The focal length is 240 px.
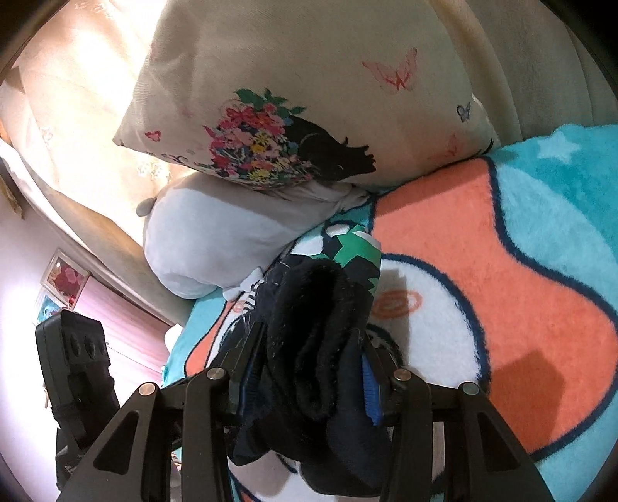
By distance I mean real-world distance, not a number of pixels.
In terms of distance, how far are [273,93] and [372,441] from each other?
0.203 meters

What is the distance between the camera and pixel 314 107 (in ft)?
0.464

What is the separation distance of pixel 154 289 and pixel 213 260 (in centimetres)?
30.5

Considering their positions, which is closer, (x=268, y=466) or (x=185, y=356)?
(x=268, y=466)

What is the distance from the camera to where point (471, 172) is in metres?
0.164

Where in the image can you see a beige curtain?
(69, 115)

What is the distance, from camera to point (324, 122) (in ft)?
0.503

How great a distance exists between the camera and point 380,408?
0.204ft

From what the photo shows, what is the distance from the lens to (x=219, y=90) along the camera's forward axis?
12.9 cm

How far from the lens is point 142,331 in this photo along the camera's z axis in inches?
57.31

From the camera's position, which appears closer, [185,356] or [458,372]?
[458,372]

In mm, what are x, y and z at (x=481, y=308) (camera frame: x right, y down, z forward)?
(110, 27, 116)

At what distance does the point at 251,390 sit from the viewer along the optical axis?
80 mm

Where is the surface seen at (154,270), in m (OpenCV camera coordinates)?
(-0.302, 0.009, 0.406)

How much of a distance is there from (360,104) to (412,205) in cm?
10.6

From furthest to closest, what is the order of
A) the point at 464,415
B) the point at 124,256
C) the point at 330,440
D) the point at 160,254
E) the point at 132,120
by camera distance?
1. the point at 124,256
2. the point at 160,254
3. the point at 132,120
4. the point at 330,440
5. the point at 464,415

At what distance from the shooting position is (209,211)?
280 mm

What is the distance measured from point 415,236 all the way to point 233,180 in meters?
0.207
